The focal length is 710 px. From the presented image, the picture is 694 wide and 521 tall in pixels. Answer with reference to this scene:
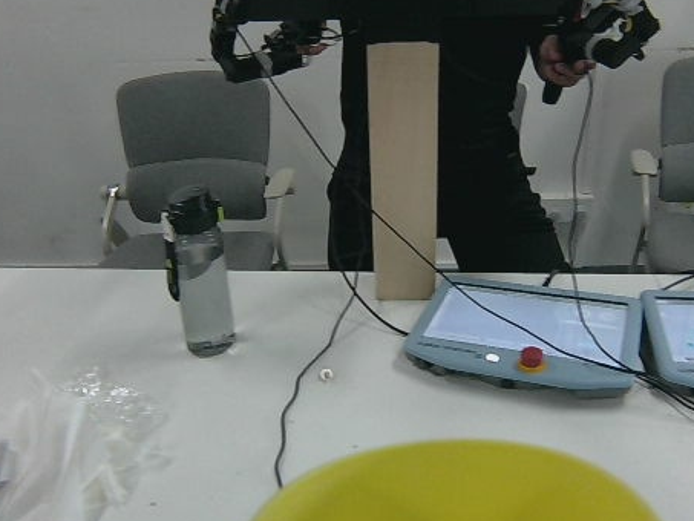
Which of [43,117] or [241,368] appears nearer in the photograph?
[241,368]

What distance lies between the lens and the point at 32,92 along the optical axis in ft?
7.801

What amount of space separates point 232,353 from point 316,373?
0.438 feet

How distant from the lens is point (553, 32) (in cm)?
100.8

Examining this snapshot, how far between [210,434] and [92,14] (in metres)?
1.794

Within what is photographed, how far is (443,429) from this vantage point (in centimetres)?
84.6

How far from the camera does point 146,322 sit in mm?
1110

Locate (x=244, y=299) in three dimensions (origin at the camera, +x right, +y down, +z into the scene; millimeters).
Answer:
(-163, 62, 1153)

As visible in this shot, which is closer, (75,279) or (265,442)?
(265,442)

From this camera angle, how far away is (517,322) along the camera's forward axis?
98.9 centimetres

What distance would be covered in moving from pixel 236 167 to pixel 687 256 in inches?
51.00

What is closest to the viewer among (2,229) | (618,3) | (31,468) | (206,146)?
(31,468)

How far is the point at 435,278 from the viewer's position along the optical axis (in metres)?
1.099

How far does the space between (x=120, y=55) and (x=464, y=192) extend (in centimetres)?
142.7

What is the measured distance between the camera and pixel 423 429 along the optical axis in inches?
33.44

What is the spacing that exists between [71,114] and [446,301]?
1.793m

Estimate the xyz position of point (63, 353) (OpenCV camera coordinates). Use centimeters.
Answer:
(-40.2, 13.2, 104.7)

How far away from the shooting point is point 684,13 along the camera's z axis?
6.789 ft

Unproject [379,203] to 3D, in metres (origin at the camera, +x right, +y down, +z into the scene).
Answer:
(0.048, -0.085, 1.047)

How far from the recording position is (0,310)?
1173mm

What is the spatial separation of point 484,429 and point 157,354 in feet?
1.555

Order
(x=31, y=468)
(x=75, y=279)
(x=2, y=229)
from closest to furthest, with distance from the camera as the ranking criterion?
(x=31, y=468) → (x=75, y=279) → (x=2, y=229)

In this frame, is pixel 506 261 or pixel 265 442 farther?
pixel 506 261
